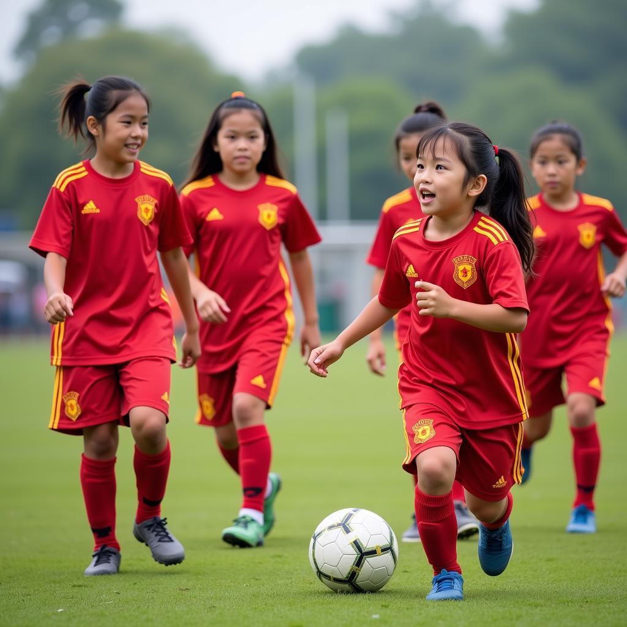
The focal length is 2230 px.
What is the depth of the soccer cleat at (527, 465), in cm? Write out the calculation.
Endpoints: (526, 447), (525, 483)
True size ≈ 25.0 cm
Size in pixels = sqrt((526 - 525)^2 + (483 - 447)^2) = 36 px
Distance = focal length * true size / size in pixels = 2230 * 25.0 / 36 = 1548.6 cm
